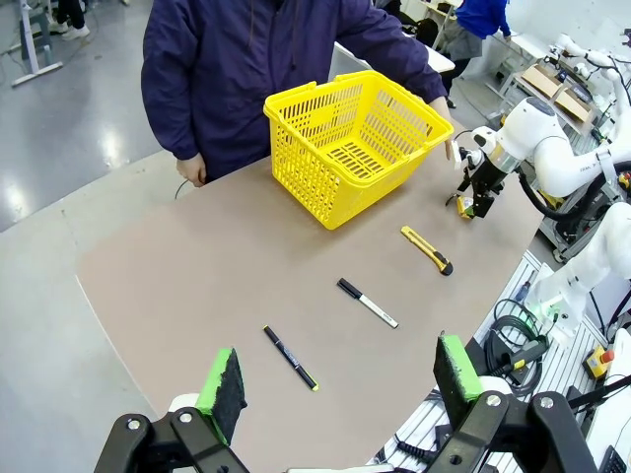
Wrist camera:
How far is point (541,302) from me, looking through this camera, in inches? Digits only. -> 36.1
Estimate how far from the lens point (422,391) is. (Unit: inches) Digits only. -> 22.7
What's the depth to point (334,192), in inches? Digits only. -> 24.1
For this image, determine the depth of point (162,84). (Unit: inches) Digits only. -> 24.0
